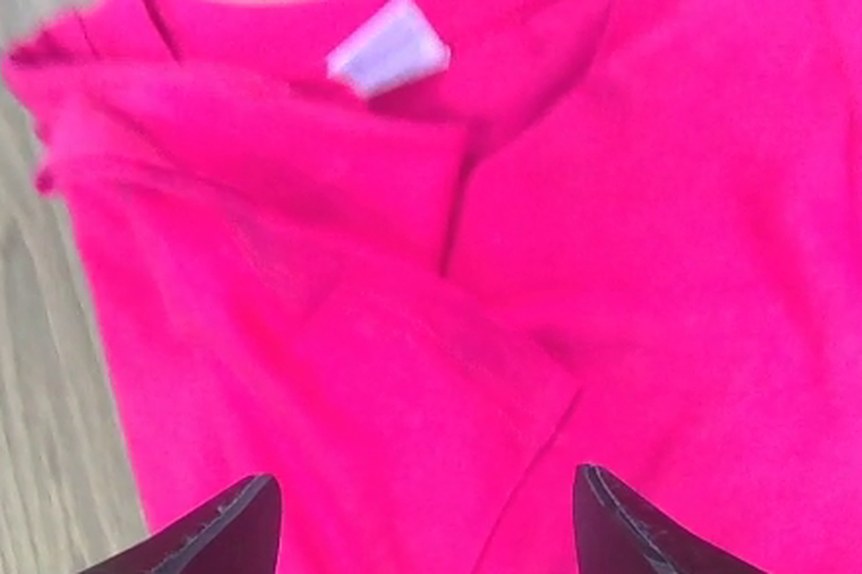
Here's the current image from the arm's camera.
Prompt: At a 4.4 centimetres opening, is the small white label narrow enough for the gripper fingers?
[A] Yes [B] No
Response: [A] Yes

Prompt: Find the small white label in the image. Is the fabric located at (703, 234) to the right or left of it?
[A] right [B] left
Response: [A] right

Prompt: Down or up in the picture: which way must the small white label go to end up at the fabric located at (703, 234)?
[A] down [B] up
Response: [A] down

